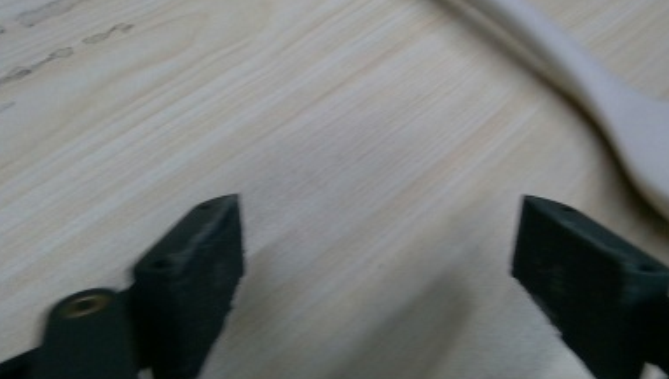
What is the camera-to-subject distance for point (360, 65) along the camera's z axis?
0.150 metres

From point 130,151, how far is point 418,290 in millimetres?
105

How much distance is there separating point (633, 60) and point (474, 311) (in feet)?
0.443

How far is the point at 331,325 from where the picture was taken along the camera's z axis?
0.359 ft

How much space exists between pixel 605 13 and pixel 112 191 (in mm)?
218

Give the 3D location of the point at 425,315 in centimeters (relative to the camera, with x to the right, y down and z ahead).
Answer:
(2.7, 3.8, 11.2)

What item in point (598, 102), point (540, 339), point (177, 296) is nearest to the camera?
point (177, 296)

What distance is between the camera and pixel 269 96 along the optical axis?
5.57 inches

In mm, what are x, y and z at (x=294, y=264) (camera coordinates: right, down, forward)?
(-12, 23, 116)

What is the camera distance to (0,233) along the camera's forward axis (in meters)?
0.116

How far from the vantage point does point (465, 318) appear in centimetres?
11.2

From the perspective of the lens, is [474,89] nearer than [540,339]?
No

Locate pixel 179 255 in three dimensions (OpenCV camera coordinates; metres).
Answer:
(-0.027, 0.012, 0.067)

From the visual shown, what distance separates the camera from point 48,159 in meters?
0.126

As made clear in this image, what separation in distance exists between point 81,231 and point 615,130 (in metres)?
0.185

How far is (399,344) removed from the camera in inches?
4.26

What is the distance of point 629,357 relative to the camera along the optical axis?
0.210ft

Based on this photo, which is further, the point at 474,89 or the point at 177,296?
the point at 474,89

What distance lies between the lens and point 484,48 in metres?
0.157

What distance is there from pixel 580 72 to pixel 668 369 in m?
0.120

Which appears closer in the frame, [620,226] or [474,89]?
[620,226]

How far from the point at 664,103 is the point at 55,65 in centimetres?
23.7

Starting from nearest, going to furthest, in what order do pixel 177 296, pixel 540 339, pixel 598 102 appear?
pixel 177 296 < pixel 540 339 < pixel 598 102
